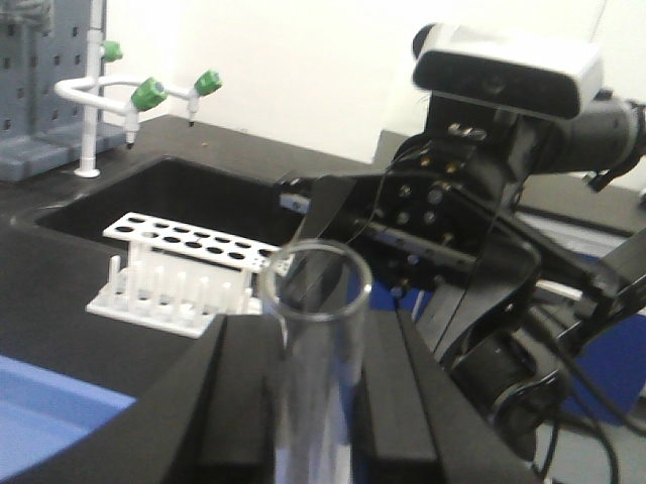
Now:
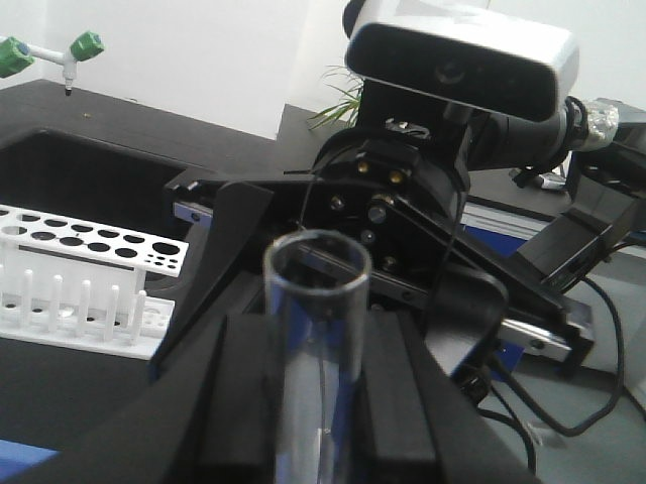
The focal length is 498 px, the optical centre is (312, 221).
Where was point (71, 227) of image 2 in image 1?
[193, 234]
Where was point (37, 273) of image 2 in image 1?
[165, 272]
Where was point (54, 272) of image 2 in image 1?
[178, 271]
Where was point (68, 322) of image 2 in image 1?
[187, 314]
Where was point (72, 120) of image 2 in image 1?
[192, 148]
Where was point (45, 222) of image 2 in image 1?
[173, 229]
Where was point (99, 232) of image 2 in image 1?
[215, 238]
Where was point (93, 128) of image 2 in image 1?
[209, 155]
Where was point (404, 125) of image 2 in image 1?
[467, 131]
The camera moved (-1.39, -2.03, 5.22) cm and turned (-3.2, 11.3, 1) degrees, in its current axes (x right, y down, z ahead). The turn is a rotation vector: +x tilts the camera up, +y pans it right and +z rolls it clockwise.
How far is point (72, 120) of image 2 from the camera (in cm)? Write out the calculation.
Same point in image 1: (192, 148)
Lens distortion: small
Corrected for the turn = (192, 148) rotated by (3.2, -11.3, -1) degrees = (78, 116)
Parallax in x = 78 - 72 = 6 px, too small to triangulate
Estimated depth ≈ 118.5 cm
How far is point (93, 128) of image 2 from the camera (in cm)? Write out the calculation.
Same point in image 1: (209, 155)
Lens distortion: small
Corrected for the turn = (209, 155) rotated by (3.2, -11.3, -1) degrees = (98, 124)
Parallax in x = 98 - 93 = 5 px, too small to triangulate
Estimated depth ≈ 118.2 cm
